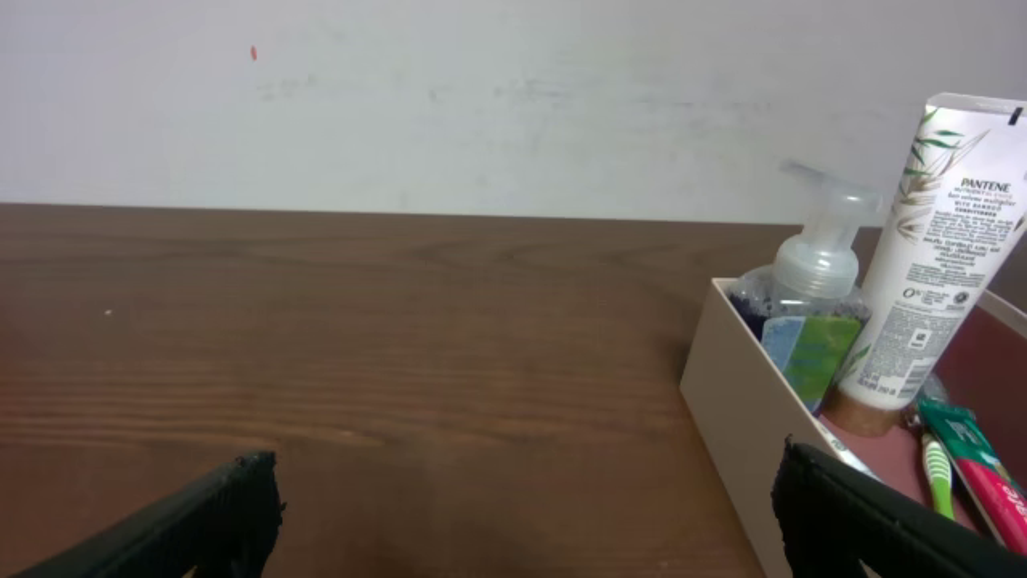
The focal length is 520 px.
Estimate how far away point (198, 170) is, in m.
0.565
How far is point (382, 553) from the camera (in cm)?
25.5
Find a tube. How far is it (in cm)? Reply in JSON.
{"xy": [953, 227], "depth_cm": 27.5}
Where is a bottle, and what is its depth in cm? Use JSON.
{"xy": [796, 297], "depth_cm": 28.9}
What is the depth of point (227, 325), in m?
0.404
